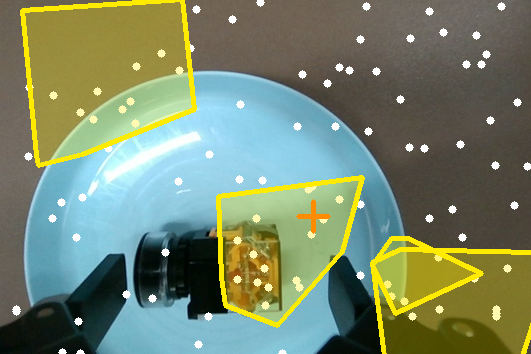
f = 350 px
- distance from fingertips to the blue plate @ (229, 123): 0.07 metres
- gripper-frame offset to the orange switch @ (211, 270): Left: 0.01 metres / up: 0.01 metres / back: 0.01 metres
